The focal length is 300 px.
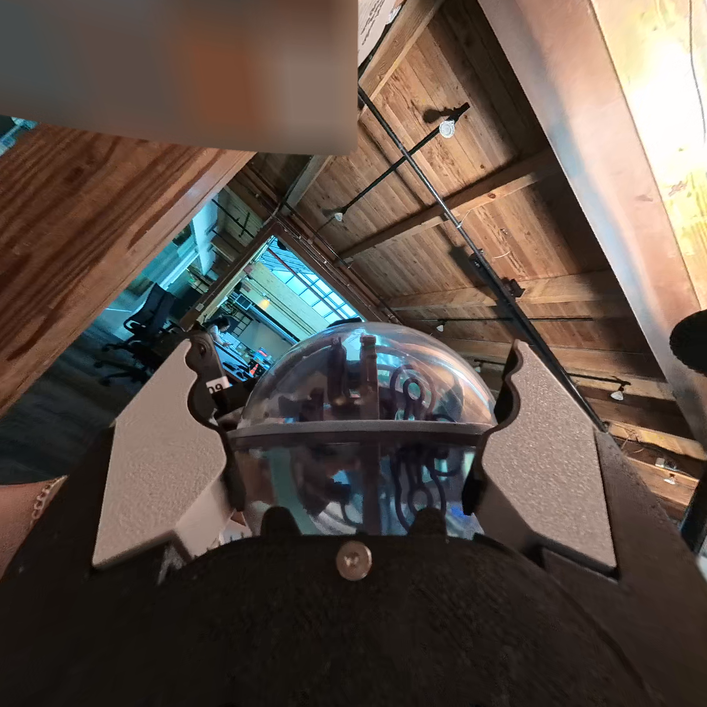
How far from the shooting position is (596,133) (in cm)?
148.0

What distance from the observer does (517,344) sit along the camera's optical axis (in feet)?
0.384

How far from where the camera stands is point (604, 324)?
318.0cm

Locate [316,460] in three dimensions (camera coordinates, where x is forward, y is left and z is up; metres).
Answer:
(0.113, 0.014, -0.041)

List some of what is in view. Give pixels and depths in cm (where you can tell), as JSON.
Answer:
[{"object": "office chair", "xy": [149, 317]}, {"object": "maze ball", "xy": [363, 382], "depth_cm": 13.1}, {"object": "distant person", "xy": [220, 329], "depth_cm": 483.4}]

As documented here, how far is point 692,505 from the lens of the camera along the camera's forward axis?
2.526ft

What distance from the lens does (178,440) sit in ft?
0.247

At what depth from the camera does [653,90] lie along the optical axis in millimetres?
1258

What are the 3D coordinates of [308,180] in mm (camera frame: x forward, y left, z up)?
(3862, 582, 2256)

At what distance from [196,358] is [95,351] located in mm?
4247

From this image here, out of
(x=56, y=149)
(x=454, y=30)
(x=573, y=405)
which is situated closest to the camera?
(x=573, y=405)

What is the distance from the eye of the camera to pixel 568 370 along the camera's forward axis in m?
4.207

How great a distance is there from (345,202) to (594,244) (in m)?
3.023

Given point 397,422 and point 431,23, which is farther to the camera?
point 431,23

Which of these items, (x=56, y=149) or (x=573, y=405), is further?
(x=56, y=149)

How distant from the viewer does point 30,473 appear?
137.5cm

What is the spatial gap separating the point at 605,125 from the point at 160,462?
2.176 meters

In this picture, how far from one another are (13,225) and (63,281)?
0.284 ft
